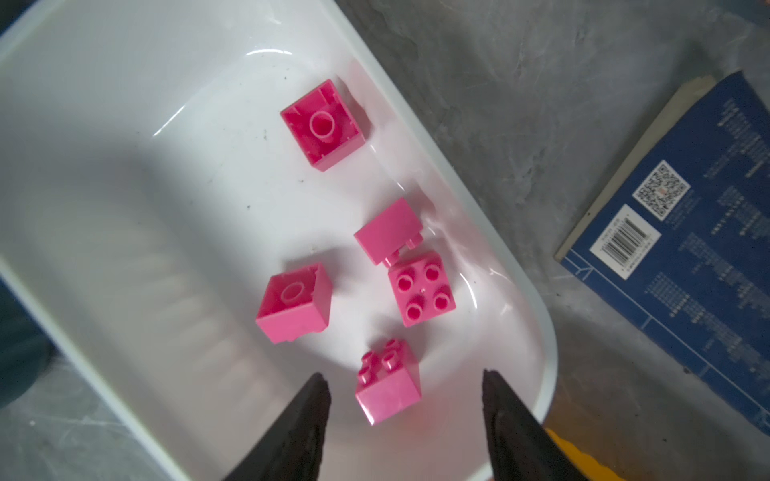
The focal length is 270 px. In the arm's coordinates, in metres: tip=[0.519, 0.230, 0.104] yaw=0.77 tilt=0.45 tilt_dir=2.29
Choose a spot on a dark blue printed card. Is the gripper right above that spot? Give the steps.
Dark blue printed card: pixel (687, 258)
Where the gripper would land: (399, 317)
Gap right in the picture ≈ 0.180 m
Gap up in the picture ≈ 0.038 m
Picture right, in the arm's axes = (cos(yaw), sin(yaw)) = (cos(0.77), sin(0.77)) = (0.718, 0.696)
Picture up, in the arm's axes = (-sin(yaw), cos(yaw)) = (-0.696, 0.718)
Move = gap right × picture right + gap up × picture up = 0.180 × (0.718, 0.696) + 0.038 × (-0.696, 0.718) = (0.103, 0.153) m
Target = tip + move = (0.519, 0.230) + (0.103, 0.153) = (0.622, 0.383) m
Length of the move = √(0.103² + 0.153²) = 0.184 m
Lined up (within 0.02 m)? 0.184 ≥ 0.02, so no
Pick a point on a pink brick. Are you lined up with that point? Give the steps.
Pink brick: pixel (388, 385)
Where the gripper would land: (399, 317)
Gap right in the picture ≈ -0.007 m
Gap up in the picture ≈ -0.028 m
Picture right, in the arm's axes = (cos(yaw), sin(yaw)) = (cos(0.77), sin(0.77)) = (0.718, 0.696)
Picture up, in the arm's axes = (-sin(yaw), cos(yaw)) = (-0.696, 0.718)
Move = gap right × picture right + gap up × picture up = -0.007 × (0.718, 0.696) + (-0.028) × (-0.696, 0.718) = (0.014, -0.025) m
Target = tip + move = (0.519, 0.230) + (0.014, -0.025) = (0.533, 0.205) m
Length of the move = √(0.014² + (-0.025)²) = 0.029 m
Lined up (within 0.02 m)? 0.029 ≥ 0.02, so no
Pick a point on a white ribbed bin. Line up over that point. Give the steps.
White ribbed bin: pixel (166, 208)
Where the gripper would land: (399, 317)
Gap right in the picture ≈ -0.141 m
Gap up in the picture ≈ 0.064 m
Picture right, in the arm's axes = (cos(yaw), sin(yaw)) = (cos(0.77), sin(0.77)) = (0.718, 0.696)
Picture up, in the arm's axes = (-sin(yaw), cos(yaw)) = (-0.696, 0.718)
Move = gap right × picture right + gap up × picture up = -0.141 × (0.718, 0.696) + 0.064 × (-0.696, 0.718) = (-0.146, -0.052) m
Target = tip + move = (0.519, 0.230) + (-0.146, -0.052) = (0.373, 0.178) m
Length of the move = √((-0.146)² + (-0.052)²) = 0.155 m
Lined up already (within 0.02 m)? 0.155 ≥ 0.02, so no
